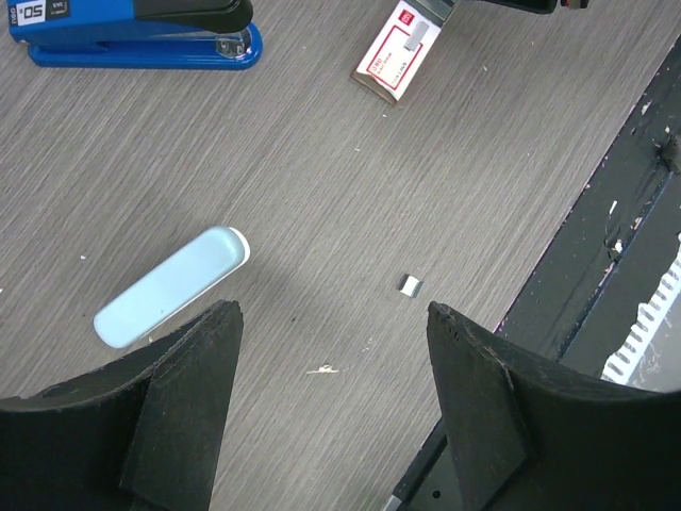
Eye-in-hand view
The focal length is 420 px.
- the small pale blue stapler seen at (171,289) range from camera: 25 cm
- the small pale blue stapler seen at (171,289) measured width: 3 cm
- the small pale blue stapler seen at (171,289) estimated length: 11 cm
